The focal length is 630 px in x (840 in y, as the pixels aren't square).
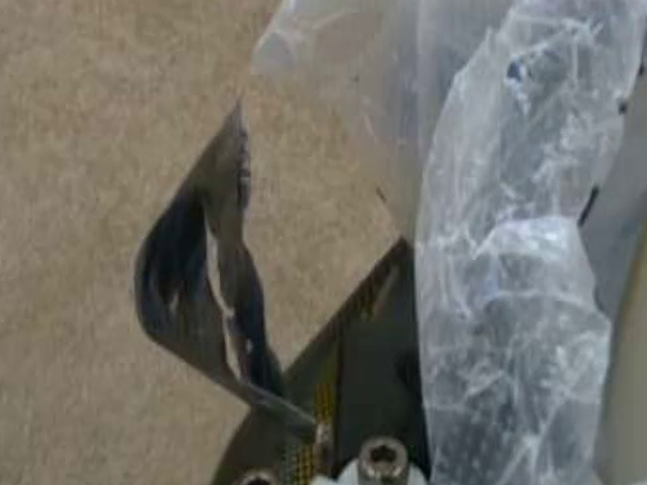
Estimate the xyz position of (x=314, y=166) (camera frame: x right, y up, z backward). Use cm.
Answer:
(-0.7, 5.2, -58.8)

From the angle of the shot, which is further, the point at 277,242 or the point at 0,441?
the point at 277,242

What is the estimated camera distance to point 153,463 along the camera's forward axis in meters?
0.451

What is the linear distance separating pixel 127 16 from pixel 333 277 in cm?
28.4

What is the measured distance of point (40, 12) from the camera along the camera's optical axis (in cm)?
60.2

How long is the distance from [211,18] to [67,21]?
0.132 metres

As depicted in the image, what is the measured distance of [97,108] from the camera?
22.50 inches

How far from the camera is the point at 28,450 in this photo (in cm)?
43.2

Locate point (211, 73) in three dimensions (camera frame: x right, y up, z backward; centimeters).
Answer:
(-10.5, 12.0, -62.2)

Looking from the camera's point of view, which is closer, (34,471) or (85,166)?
(34,471)

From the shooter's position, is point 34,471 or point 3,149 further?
point 3,149

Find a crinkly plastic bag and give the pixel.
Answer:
(508, 236)

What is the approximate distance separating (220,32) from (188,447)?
0.327m

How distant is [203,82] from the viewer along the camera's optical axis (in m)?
0.617

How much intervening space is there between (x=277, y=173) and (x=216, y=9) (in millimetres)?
170

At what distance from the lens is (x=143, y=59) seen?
2.013 feet

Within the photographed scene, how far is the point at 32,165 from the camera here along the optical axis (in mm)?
528

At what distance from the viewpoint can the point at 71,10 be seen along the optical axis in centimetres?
61.3
